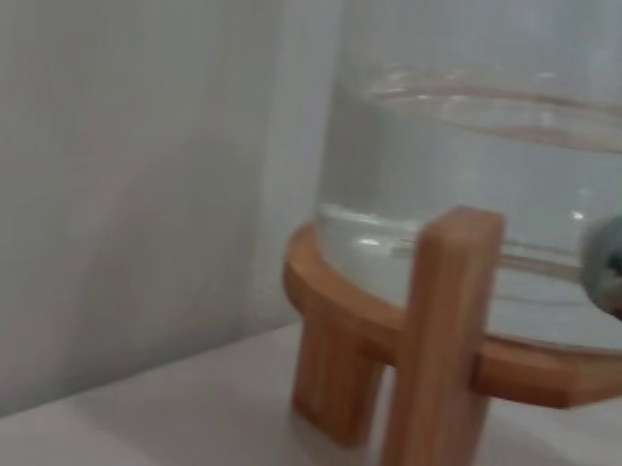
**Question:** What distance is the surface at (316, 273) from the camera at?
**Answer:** 35.7 centimeters from the camera.

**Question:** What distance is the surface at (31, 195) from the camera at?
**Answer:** 42.3 centimeters from the camera.

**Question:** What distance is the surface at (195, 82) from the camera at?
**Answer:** 47.1 centimeters from the camera.

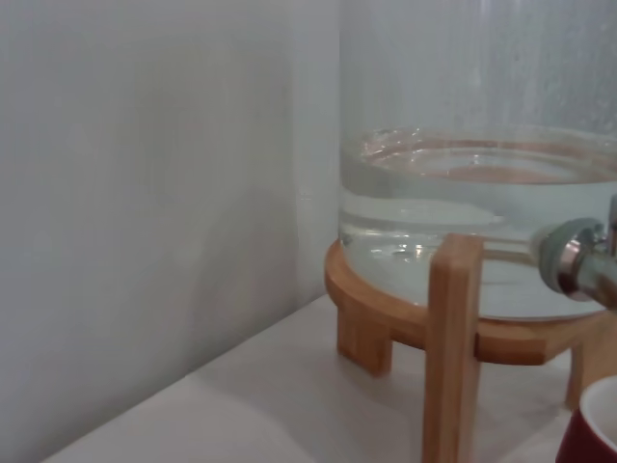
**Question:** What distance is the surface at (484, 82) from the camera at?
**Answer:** 26.5 centimeters from the camera.

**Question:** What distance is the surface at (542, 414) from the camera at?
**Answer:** 35.0 centimeters from the camera.

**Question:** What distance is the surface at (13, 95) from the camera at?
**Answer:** 26.9 centimeters from the camera.

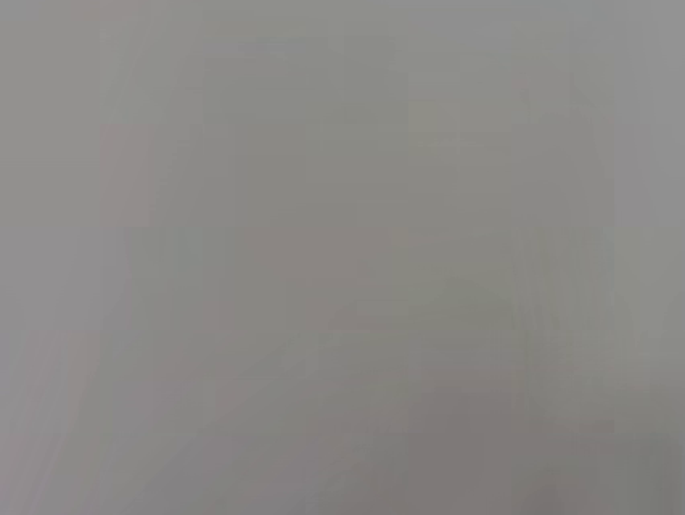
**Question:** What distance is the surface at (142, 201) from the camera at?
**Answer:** 39.0 centimeters from the camera.

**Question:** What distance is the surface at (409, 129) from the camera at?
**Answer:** 44.7 centimeters from the camera.

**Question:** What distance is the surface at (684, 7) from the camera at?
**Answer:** 51.9 centimeters from the camera.

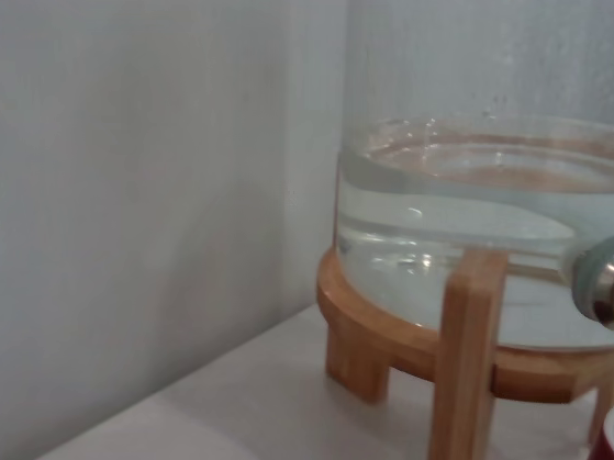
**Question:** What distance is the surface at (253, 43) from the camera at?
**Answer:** 37.9 centimeters from the camera.

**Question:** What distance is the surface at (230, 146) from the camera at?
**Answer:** 38.8 centimeters from the camera.

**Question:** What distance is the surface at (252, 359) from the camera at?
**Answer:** 41.9 centimeters from the camera.

